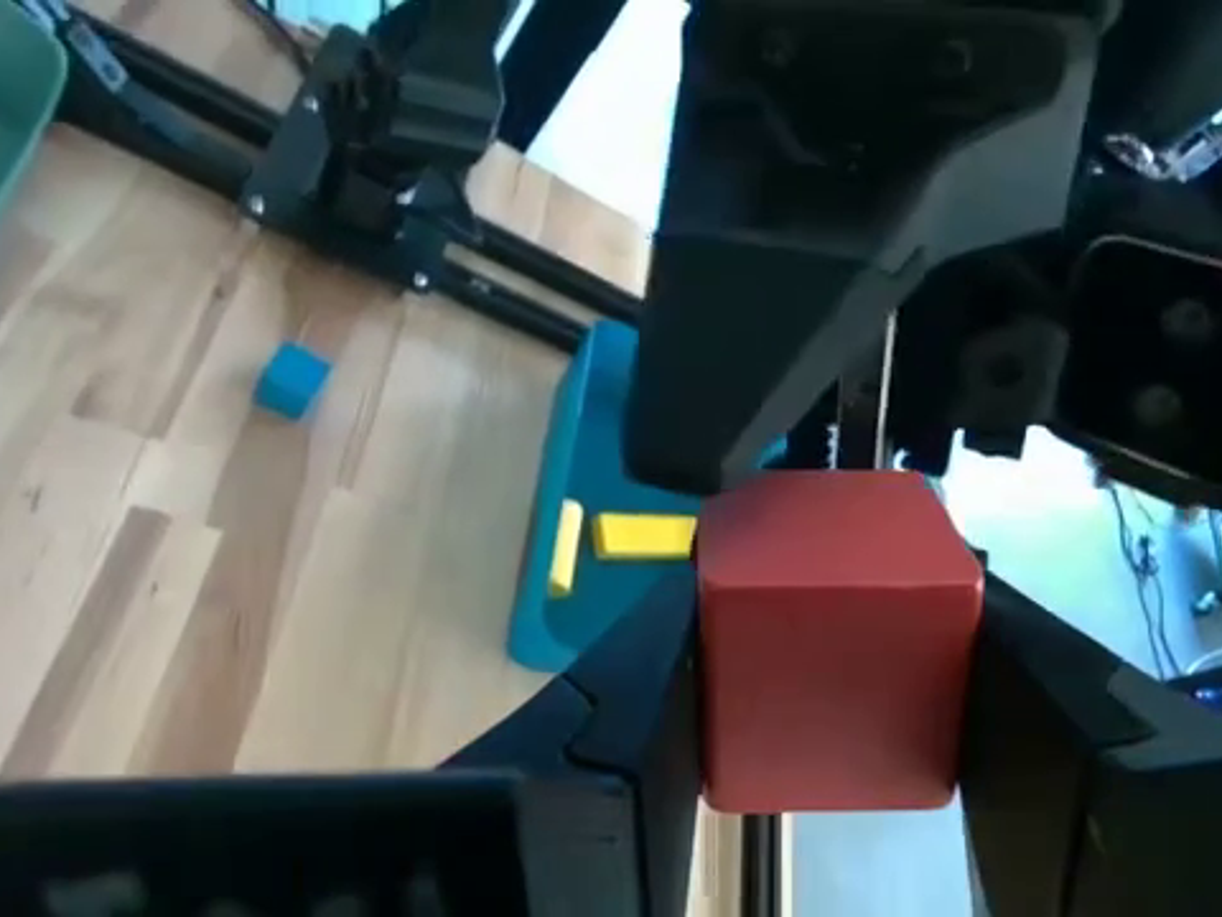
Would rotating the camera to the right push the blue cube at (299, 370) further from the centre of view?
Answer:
Yes.
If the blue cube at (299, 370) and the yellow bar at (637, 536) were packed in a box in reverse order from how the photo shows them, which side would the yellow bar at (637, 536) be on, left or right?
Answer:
Left.
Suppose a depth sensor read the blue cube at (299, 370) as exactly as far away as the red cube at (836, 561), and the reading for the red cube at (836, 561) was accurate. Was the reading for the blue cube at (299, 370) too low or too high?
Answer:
Too low.
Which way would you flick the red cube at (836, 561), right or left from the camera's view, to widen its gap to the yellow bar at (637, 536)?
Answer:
Right.
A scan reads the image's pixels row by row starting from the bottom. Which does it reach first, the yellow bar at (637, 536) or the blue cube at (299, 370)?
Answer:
The yellow bar.
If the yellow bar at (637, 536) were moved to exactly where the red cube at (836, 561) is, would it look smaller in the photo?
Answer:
No.
